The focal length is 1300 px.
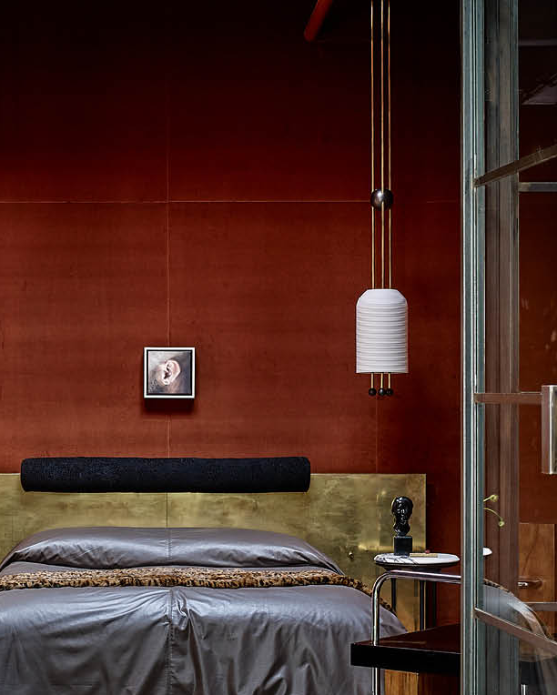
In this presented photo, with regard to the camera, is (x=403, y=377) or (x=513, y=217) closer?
(x=513, y=217)

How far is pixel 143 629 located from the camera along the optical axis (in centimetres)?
470

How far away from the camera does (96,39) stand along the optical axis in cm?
676

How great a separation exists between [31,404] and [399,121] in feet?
7.83

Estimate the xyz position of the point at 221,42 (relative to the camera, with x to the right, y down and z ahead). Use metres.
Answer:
(-0.30, -1.55, 6.81)

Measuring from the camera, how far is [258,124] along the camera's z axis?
6.81 meters

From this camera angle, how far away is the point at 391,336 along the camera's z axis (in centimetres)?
610

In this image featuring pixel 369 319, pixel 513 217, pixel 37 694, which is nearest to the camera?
pixel 513 217

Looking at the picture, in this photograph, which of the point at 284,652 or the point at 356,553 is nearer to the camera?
the point at 284,652

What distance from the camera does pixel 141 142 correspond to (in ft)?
22.1

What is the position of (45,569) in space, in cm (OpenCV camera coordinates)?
(-102, 96, 555)

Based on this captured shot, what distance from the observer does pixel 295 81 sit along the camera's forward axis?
6.83 metres

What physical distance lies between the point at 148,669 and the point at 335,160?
10.2 ft

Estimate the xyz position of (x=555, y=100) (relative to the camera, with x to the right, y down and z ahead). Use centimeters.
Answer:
(50, -44, 246)

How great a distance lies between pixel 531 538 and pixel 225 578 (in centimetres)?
273

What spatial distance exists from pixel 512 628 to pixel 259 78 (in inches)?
183

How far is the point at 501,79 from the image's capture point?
2.89 meters

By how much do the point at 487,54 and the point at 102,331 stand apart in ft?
13.1

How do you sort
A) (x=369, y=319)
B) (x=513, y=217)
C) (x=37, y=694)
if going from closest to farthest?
1. (x=513, y=217)
2. (x=37, y=694)
3. (x=369, y=319)

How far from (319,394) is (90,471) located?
49.2 inches

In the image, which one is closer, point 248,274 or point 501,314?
point 501,314

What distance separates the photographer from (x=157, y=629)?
471 centimetres

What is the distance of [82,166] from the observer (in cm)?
672
